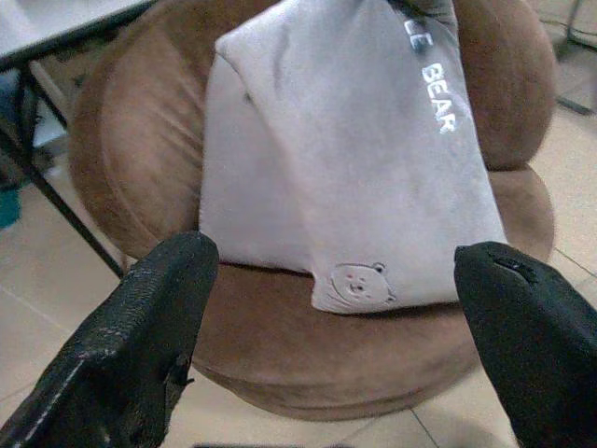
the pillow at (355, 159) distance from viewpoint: 0.457 m.
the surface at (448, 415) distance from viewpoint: 0.775 m.
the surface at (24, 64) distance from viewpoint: 0.737 m.
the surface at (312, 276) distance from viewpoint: 0.573 m.
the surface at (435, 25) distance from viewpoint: 0.429 m.
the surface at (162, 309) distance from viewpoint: 0.069 m.
